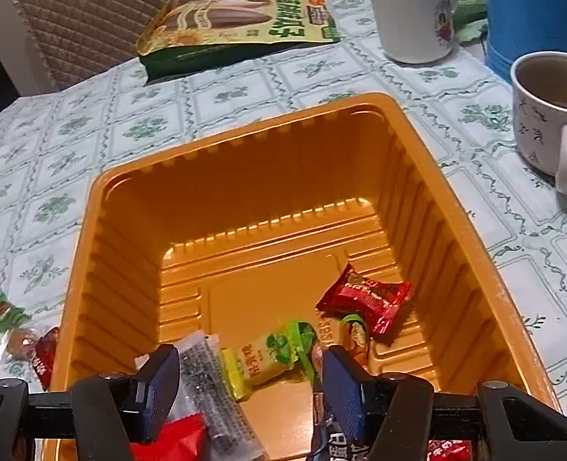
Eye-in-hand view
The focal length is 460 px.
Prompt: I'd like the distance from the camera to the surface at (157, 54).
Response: 52.9 cm

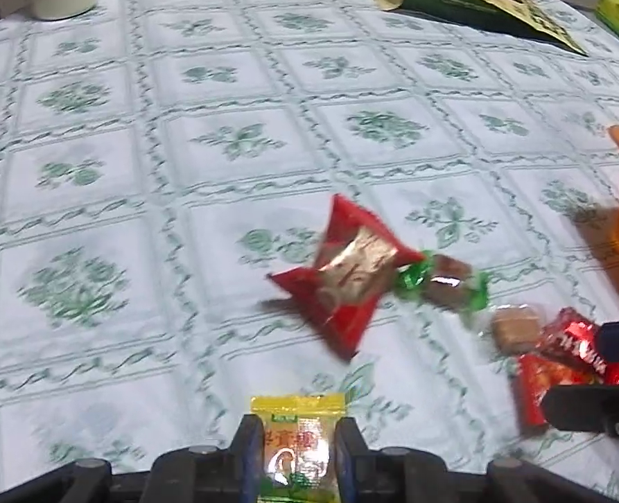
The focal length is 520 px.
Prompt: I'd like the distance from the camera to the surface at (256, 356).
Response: 20.8 cm

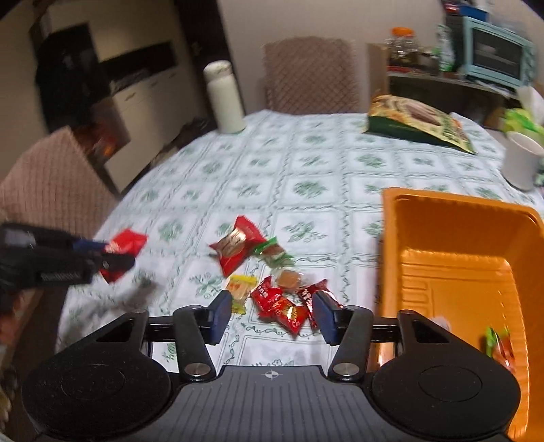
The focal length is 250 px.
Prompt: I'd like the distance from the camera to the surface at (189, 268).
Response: 30.2 cm

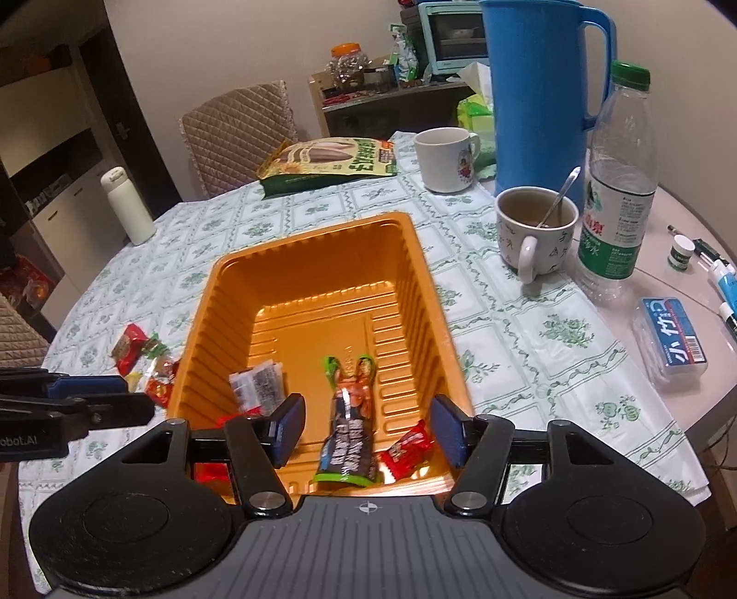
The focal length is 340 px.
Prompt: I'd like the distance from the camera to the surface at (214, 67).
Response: 102.2 cm

